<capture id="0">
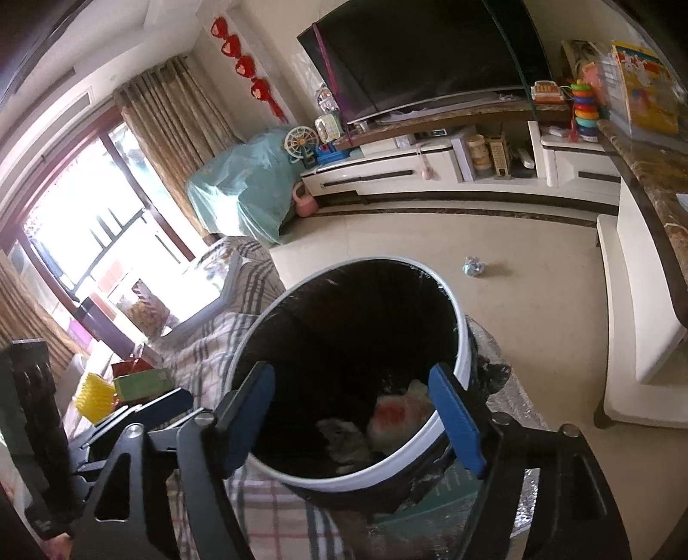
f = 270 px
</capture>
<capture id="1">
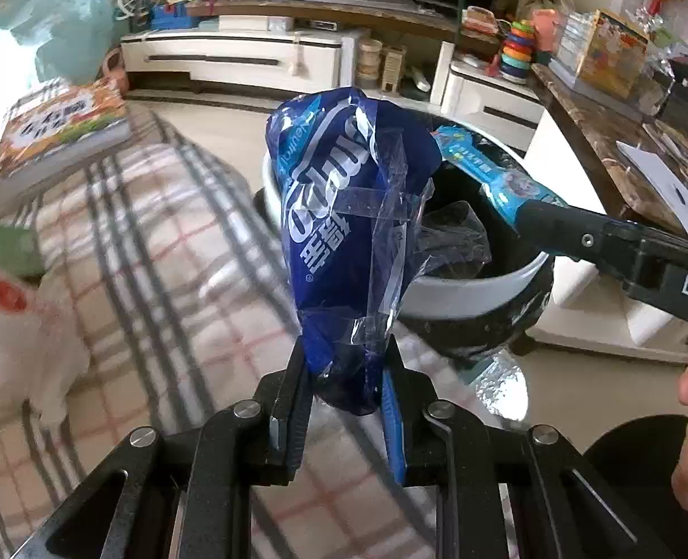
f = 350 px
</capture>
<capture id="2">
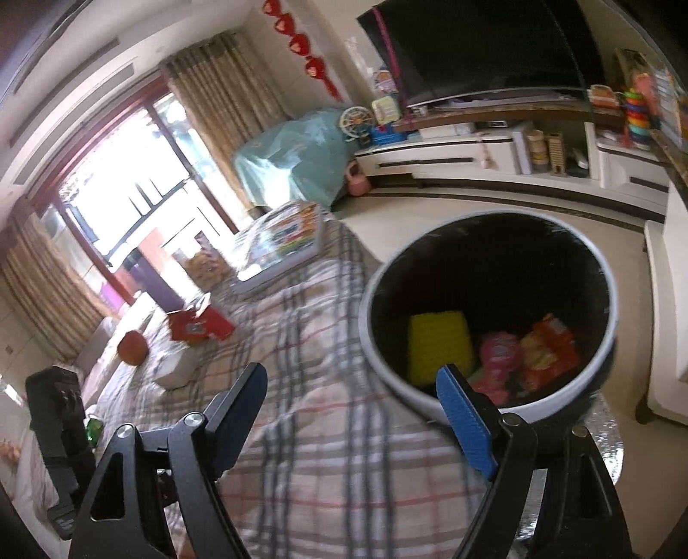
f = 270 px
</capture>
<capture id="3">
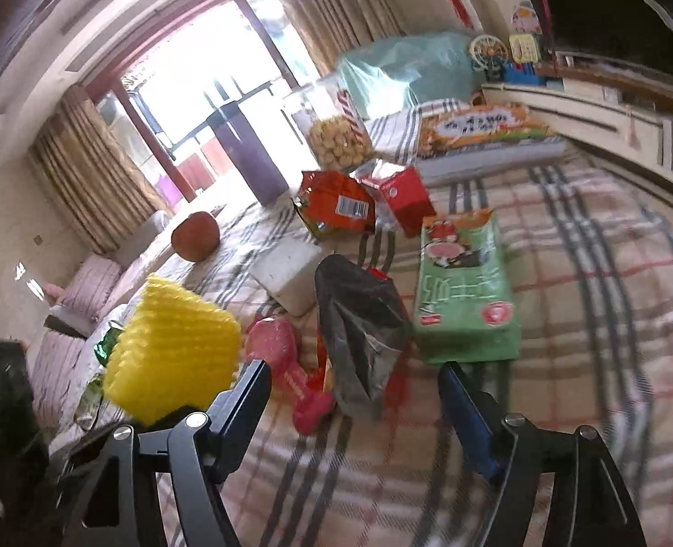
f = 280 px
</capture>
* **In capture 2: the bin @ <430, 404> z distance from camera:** 0.132 m.
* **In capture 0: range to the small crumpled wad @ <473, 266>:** 0.835 m.
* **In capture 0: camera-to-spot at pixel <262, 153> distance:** 1.726 m.
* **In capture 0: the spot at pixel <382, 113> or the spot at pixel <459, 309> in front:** The spot at pixel <459, 309>.
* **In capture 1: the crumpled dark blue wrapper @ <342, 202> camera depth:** 0.089 m.
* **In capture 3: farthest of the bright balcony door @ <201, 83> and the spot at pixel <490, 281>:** The bright balcony door @ <201, 83>.
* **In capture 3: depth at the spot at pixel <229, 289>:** 0.293 m.
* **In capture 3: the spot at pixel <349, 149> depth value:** 0.388 m.
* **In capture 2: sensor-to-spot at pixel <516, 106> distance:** 0.765 m.
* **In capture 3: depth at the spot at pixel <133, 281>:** 1.394 m.
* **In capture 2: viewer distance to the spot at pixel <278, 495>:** 0.153 m.
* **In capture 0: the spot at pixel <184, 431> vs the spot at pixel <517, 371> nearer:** The spot at pixel <184, 431>.
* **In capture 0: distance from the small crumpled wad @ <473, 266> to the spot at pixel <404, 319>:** 0.703 m.
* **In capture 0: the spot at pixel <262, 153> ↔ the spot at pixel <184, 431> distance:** 2.098 m.
